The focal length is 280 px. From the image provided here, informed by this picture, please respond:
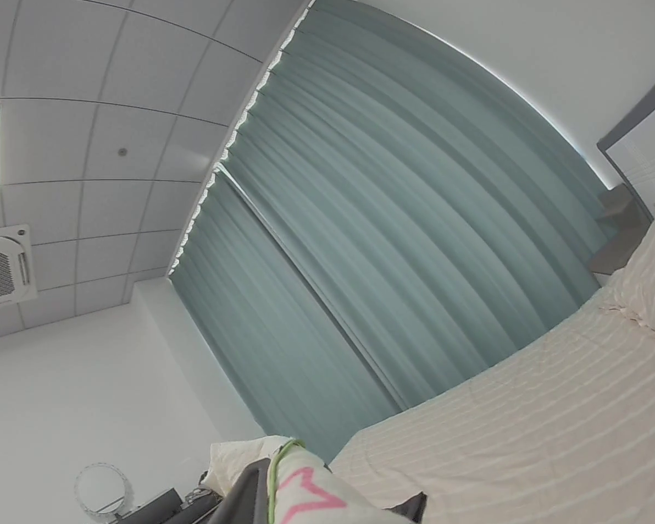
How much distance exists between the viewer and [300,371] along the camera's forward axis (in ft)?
7.516

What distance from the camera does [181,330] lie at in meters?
2.824

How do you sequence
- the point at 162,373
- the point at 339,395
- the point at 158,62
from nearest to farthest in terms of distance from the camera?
the point at 158,62 → the point at 339,395 → the point at 162,373

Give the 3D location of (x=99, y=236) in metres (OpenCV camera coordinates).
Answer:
(-1.997, -0.311, 2.046)

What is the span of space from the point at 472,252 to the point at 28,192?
286.5cm

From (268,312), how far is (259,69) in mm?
2047

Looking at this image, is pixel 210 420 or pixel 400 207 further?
pixel 210 420

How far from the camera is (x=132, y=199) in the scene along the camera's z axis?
6.839 feet

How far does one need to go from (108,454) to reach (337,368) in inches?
89.84

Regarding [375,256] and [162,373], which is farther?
[162,373]

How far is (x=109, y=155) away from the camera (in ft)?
5.453

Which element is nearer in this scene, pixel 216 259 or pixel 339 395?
pixel 339 395

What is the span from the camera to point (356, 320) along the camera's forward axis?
1.973 metres

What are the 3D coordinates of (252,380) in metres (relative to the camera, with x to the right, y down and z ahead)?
(-0.733, 1.177, 2.612)

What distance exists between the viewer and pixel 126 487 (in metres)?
1.592

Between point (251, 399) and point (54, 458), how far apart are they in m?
2.054

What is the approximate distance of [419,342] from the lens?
5.780ft

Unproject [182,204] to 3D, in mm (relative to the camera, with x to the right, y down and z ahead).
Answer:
(-1405, -613, 2598)

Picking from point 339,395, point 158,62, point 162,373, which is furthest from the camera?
point 162,373

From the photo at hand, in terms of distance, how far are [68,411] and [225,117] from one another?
3.077 m

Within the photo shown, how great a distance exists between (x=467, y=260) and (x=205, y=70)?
213.9cm

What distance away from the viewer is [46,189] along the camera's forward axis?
1.402 meters

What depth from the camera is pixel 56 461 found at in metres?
1.332
